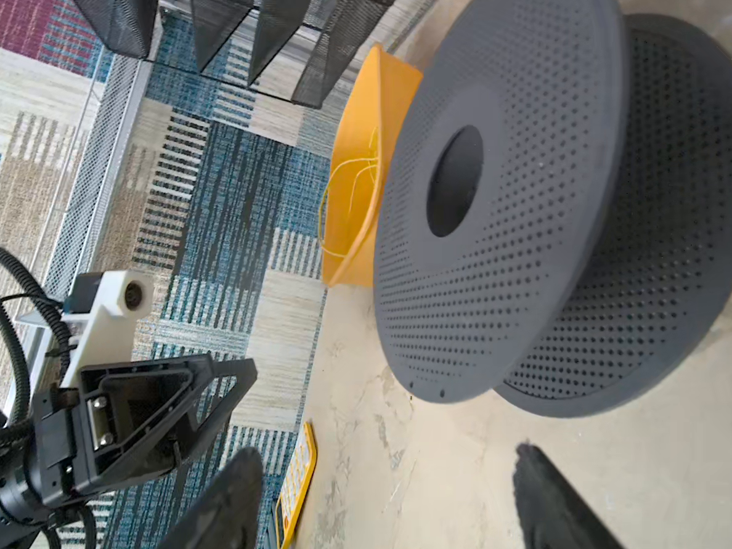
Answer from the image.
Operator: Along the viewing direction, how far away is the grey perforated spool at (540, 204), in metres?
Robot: about 0.136 metres
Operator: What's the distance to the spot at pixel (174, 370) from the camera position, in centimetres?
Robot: about 27.4 centimetres
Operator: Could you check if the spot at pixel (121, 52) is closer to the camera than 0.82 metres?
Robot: yep
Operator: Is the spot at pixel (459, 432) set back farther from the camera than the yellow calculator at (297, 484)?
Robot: nope
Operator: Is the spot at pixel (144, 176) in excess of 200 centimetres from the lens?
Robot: nope
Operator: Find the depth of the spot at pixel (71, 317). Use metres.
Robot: about 0.321 metres
